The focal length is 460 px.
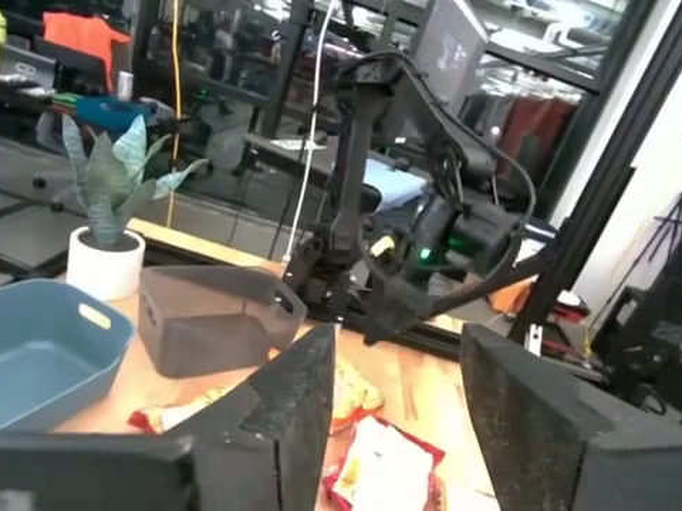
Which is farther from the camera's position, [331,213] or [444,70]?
[444,70]

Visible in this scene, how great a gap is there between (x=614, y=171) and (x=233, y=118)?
10.470ft

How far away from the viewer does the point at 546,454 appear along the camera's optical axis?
0.066 meters

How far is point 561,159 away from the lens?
357.2cm

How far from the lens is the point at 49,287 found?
1.690ft

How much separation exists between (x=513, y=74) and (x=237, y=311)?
139.29 inches

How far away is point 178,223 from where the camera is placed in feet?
10.708

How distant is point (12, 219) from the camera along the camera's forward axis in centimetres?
246.5

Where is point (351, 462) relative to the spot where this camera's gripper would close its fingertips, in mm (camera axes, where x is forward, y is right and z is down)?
(394, -1, 208)

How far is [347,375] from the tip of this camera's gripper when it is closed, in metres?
0.527

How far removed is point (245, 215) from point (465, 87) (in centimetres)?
257.0

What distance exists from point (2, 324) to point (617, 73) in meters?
3.963

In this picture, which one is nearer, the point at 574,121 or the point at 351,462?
the point at 351,462

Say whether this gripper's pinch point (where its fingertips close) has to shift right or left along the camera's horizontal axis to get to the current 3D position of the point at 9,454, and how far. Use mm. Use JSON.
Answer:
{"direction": "left", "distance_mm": 39}

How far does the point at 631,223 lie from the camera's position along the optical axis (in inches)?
125.68

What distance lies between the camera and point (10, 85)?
1.857 meters

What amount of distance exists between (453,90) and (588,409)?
135.4 cm

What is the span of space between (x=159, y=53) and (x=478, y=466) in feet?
10.602

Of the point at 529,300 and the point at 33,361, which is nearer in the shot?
the point at 33,361

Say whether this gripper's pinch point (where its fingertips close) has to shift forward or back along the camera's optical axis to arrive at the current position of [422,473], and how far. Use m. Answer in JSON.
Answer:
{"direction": "forward", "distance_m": 0.416}

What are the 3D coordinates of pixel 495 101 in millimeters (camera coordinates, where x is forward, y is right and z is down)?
(3603, 1221, -1217)

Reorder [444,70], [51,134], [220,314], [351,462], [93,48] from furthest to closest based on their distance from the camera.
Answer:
[51,134]
[93,48]
[444,70]
[220,314]
[351,462]

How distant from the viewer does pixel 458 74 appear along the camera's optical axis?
127.4 centimetres

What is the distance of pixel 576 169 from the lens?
3462 mm

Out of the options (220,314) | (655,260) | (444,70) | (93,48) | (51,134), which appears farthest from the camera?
(655,260)

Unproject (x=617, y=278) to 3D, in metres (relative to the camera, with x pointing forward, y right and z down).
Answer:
(3.369, 2.075, 0.177)

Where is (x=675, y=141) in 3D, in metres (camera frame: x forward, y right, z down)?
(2.957, 2.214, -0.756)
